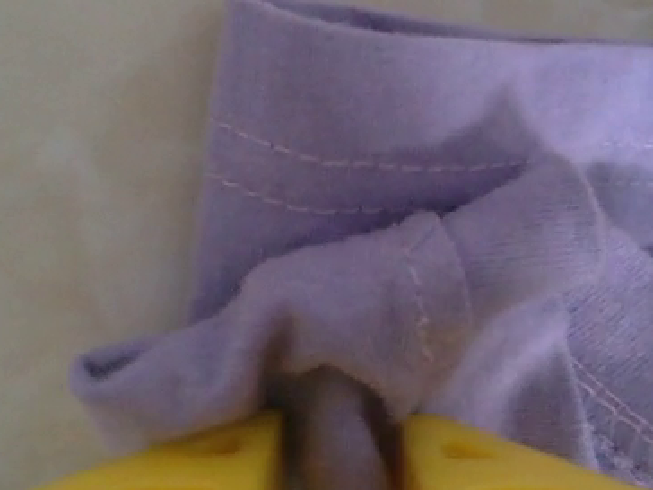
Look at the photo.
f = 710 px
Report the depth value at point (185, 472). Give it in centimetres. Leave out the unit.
7.6
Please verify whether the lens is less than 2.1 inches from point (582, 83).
No.
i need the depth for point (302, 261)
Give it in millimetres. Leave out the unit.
86
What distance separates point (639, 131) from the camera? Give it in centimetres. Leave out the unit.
10.2
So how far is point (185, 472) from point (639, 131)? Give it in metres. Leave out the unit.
0.077
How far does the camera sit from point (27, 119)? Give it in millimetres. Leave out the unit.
82
